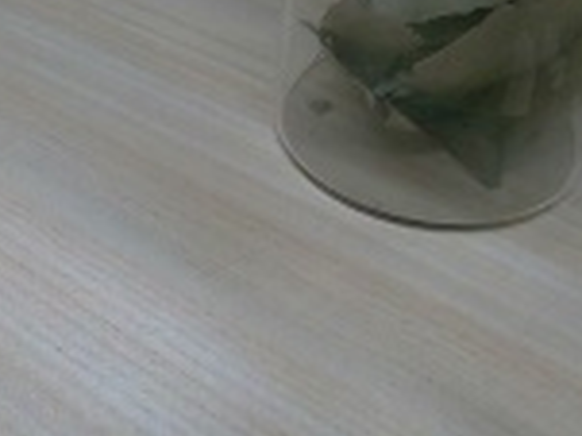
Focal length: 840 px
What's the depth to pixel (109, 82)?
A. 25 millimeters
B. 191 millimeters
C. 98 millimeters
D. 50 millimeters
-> B. 191 millimeters
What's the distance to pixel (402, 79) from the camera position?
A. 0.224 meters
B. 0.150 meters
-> B. 0.150 meters
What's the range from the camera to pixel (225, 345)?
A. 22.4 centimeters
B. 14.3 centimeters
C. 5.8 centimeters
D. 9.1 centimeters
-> B. 14.3 centimeters
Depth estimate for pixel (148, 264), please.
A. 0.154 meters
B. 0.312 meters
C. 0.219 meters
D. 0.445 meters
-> A. 0.154 meters
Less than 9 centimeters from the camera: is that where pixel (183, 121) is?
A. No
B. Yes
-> A. No
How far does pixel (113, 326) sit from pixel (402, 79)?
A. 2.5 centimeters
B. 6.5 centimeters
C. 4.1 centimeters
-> B. 6.5 centimeters
